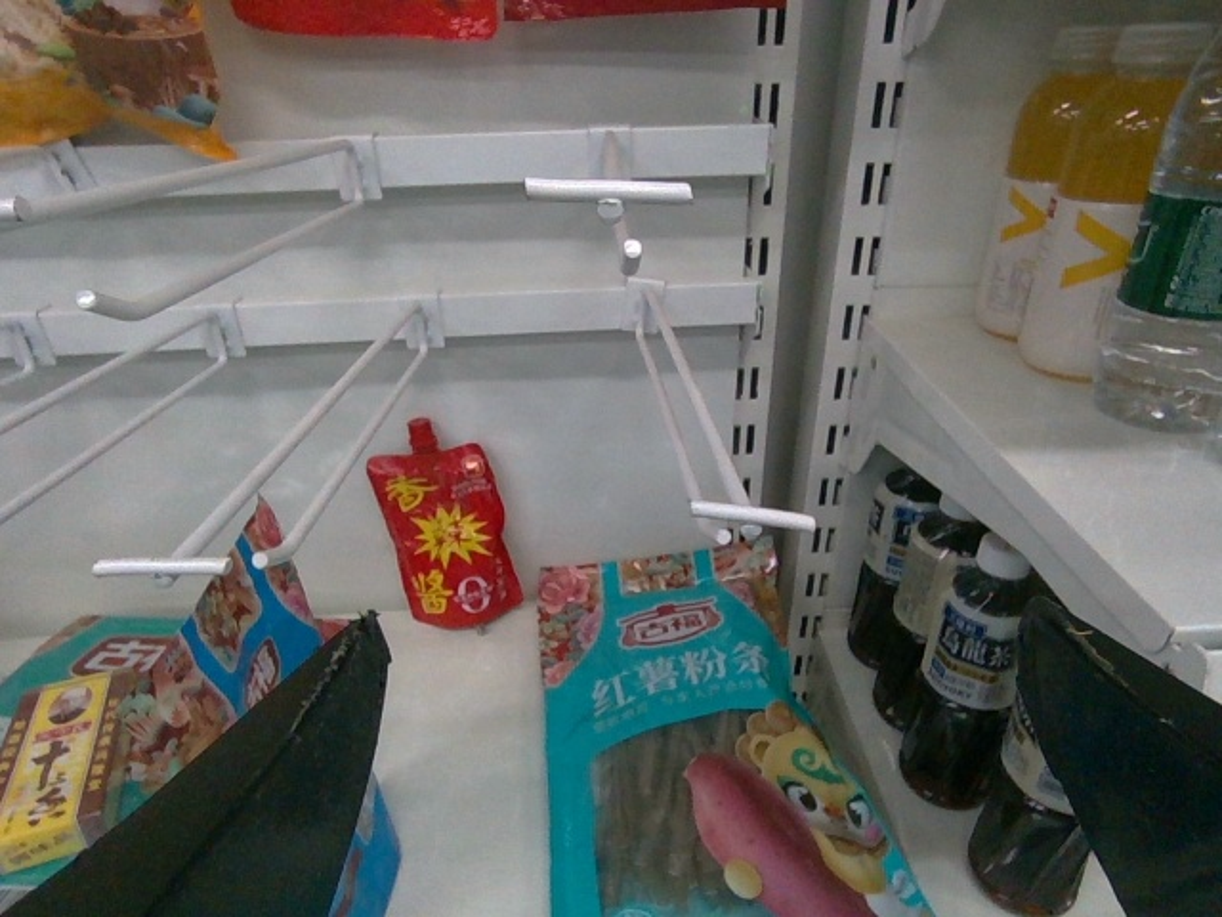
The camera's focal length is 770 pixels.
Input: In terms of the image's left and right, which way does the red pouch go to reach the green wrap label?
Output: right
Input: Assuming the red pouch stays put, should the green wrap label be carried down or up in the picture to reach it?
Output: down
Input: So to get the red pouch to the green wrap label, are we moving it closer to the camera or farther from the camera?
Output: closer
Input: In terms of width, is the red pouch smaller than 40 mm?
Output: no
